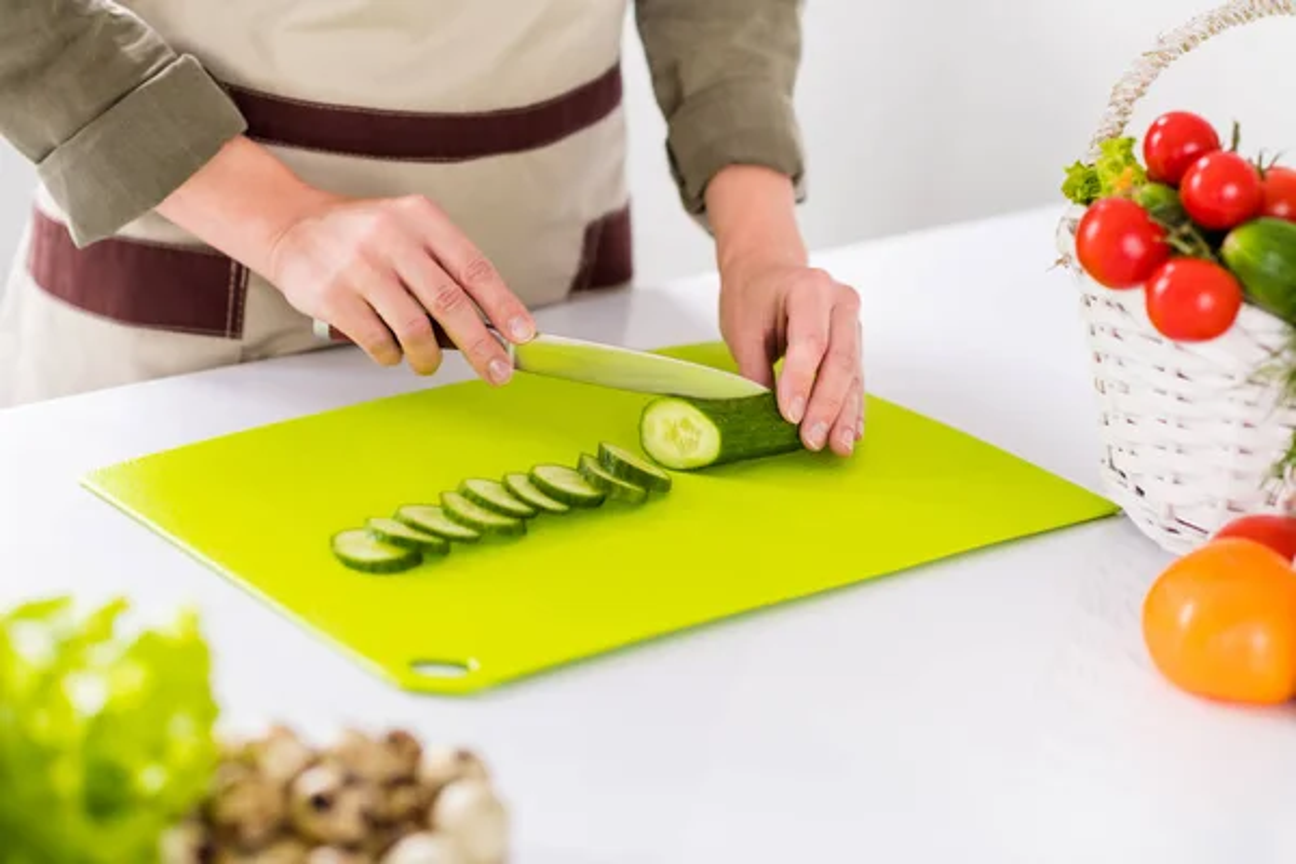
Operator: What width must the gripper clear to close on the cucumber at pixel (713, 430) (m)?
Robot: 0.030 metres
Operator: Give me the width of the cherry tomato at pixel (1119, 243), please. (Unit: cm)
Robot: 3.7 centimetres
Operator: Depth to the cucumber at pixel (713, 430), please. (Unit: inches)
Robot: 48.8 inches
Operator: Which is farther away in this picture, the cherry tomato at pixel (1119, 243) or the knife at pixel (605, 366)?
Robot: The knife
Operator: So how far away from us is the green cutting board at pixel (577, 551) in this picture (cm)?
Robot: 115.4 centimetres
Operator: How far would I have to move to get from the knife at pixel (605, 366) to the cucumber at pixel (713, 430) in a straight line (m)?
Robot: 0.094 metres
